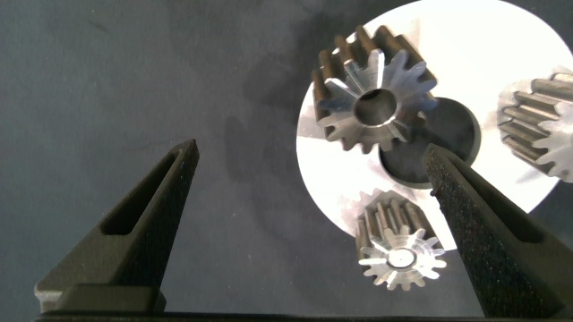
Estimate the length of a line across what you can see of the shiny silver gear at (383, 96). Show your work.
Physical span ~ 3.3 cm
Edges: (331, 126), (419, 76)
Apparent span = sqrt((419 - 331)**2 + (126 - 76)**2) = 101 px
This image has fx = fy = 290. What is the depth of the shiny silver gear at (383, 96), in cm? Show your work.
Depth = focal length * physical span / apparent span = 290 * 3.3 / 101 = 9.5 cm
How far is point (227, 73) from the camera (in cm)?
15.6
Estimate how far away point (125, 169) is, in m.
0.188
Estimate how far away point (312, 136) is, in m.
0.157
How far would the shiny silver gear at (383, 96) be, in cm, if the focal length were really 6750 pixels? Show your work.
Depth = focal length * physical span / apparent span = 6750 * 3.3 / 101 = 220.5 cm
